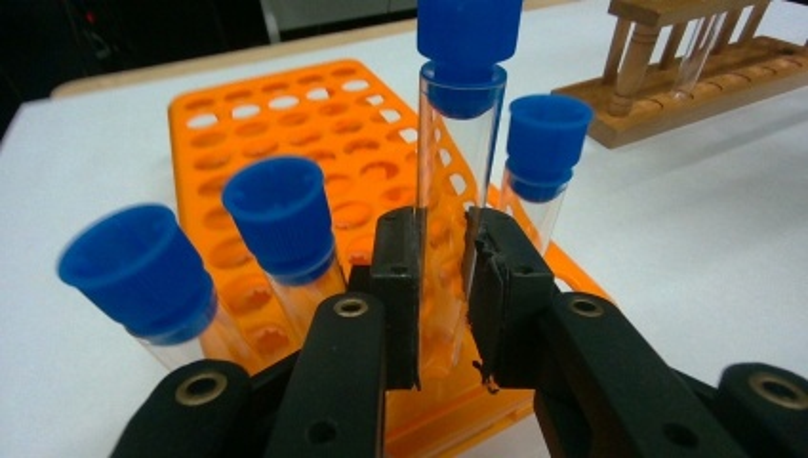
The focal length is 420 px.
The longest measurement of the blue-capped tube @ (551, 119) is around 2.5 cm.
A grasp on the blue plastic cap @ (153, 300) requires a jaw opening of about 1.5 cm.
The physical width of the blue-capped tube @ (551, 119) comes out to 1.2 cm.
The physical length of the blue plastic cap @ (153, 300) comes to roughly 2.2 cm.
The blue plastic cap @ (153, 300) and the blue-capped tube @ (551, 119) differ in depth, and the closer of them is the blue plastic cap.
